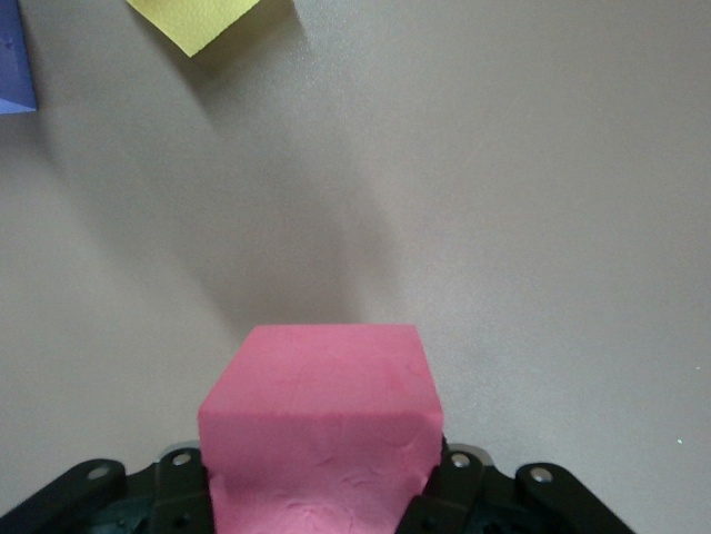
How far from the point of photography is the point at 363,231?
0.22 meters

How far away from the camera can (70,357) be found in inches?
9.06

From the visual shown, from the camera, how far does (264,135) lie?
0.21 metres

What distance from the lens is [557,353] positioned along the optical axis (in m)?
0.23

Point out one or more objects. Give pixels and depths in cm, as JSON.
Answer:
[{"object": "red block", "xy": [322, 379], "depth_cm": 11.9}, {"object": "yellow block", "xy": [200, 20], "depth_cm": 18.6}]

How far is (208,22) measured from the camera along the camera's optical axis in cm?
19.1

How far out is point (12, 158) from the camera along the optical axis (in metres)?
0.21

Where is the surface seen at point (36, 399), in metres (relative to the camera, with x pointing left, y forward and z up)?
(0.177, 0.234, -0.070)

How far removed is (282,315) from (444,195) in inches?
4.12

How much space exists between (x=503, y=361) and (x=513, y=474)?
0.222ft

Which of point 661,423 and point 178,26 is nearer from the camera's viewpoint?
point 178,26

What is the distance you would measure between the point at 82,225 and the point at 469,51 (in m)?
0.21

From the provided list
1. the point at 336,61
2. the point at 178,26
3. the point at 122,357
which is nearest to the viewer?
the point at 178,26

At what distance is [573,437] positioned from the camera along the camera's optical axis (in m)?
0.24

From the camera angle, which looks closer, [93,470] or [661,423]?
[93,470]

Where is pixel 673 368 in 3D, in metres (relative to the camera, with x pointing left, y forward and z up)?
(-0.172, 0.233, -0.053)

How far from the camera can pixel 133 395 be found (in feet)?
0.77

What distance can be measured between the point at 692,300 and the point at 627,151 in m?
0.09
